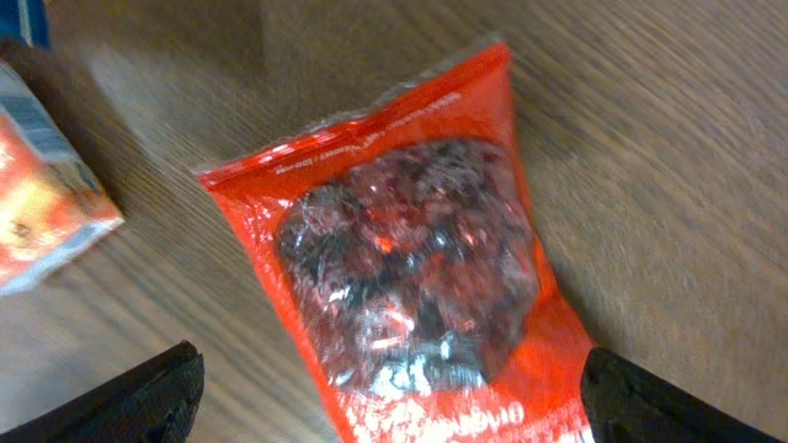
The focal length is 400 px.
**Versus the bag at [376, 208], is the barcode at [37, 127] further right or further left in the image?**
left

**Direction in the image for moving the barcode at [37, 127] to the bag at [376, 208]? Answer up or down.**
down

